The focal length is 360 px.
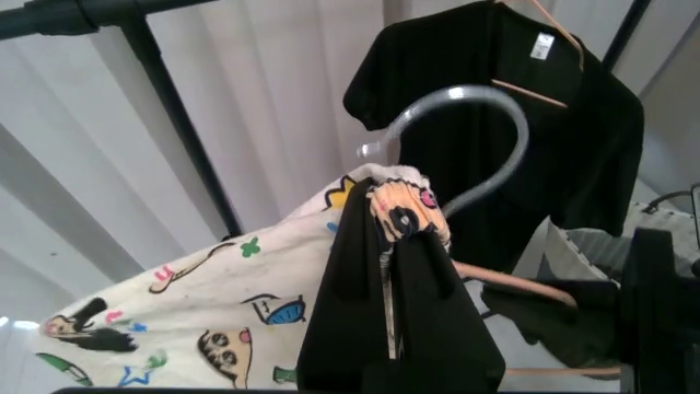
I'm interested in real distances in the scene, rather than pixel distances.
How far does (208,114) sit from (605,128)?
0.800 m

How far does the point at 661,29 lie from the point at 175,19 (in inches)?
60.13

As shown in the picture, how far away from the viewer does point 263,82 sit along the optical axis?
836mm

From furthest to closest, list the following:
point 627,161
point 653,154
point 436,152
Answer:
point 653,154 → point 436,152 → point 627,161

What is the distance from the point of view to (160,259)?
3.827ft

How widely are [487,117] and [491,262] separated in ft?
1.326

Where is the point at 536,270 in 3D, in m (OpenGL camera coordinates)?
(0.566, -0.212, -1.055)

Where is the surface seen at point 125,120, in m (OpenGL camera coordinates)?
(-0.499, 0.178, -0.793)

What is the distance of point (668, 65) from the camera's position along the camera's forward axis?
4.514 feet

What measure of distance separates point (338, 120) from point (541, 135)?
1.842 ft

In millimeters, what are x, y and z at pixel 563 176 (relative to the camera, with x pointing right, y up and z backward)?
(363, 39, -591)

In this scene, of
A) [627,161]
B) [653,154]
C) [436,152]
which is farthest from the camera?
[653,154]

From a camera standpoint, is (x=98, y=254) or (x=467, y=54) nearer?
(x=467, y=54)

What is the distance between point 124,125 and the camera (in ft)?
2.618

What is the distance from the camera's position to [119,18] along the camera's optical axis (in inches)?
11.84

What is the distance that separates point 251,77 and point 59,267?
821 mm

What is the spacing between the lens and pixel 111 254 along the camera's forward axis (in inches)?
42.76

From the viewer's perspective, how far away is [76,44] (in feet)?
2.139

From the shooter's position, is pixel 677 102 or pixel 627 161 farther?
pixel 677 102

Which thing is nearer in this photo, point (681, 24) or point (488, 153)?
point (488, 153)

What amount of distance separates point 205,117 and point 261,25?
10.39 inches

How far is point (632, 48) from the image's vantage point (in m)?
1.216

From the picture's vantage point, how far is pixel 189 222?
110.8 centimetres
